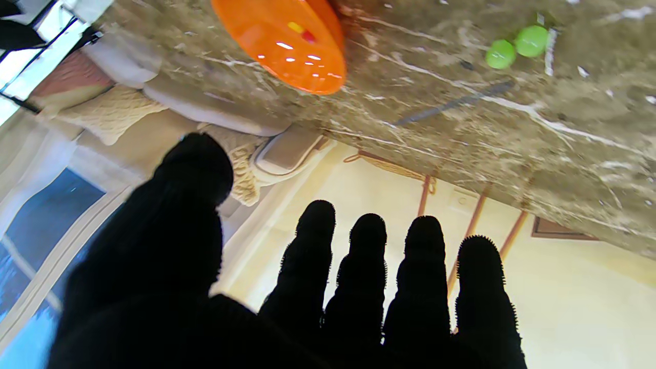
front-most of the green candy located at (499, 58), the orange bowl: green candy
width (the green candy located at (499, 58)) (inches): 0.8
